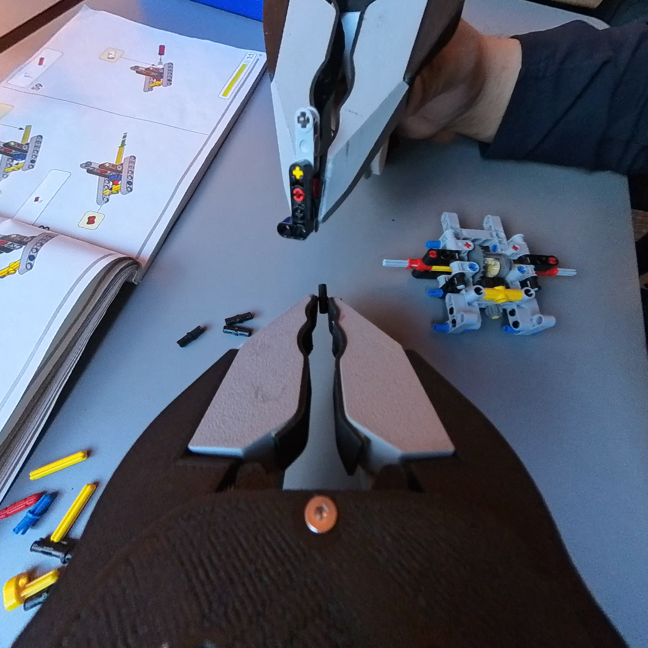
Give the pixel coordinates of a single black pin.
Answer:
(322, 296)

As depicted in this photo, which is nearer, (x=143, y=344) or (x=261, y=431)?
(x=261, y=431)

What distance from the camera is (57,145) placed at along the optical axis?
208 millimetres

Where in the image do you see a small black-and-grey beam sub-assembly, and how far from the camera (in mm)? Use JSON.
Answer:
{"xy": [301, 196], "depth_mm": 112}

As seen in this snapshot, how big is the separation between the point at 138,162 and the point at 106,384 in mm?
168

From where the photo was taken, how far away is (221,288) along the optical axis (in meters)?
0.179

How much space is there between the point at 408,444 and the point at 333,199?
0.103 metres

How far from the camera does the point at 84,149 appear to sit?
20.8cm

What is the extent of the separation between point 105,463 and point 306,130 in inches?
7.13

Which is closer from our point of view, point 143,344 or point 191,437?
point 191,437

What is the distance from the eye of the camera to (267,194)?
211 millimetres

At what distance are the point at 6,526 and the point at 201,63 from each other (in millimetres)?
370

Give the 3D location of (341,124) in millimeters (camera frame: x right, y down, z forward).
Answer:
(7, -84, 114)

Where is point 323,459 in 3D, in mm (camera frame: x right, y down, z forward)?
(0, 72, 145)

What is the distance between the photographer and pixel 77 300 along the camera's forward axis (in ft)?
0.464

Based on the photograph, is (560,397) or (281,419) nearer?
(281,419)

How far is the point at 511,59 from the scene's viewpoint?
0.187 meters

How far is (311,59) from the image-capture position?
122 millimetres

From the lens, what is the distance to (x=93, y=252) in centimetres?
15.7

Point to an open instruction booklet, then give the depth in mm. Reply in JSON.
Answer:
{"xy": [105, 175], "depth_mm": 201}
